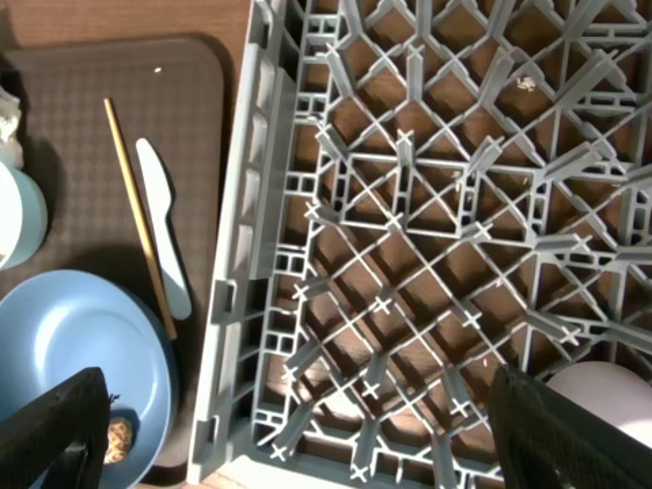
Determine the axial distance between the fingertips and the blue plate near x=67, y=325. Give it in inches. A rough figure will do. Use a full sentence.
The approach-axis offset between the TCP and the blue plate near x=67, y=325 is 11 inches.
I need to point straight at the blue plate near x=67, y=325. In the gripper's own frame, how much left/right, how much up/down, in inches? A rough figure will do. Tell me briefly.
You'd move 9 inches left and 7 inches down.
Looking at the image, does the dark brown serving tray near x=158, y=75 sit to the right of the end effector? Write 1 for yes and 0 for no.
0
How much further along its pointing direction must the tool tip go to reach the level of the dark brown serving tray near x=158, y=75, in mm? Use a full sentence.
The fingertips would come level with the dark brown serving tray near x=158, y=75 after a forward move of 376 millimetres.
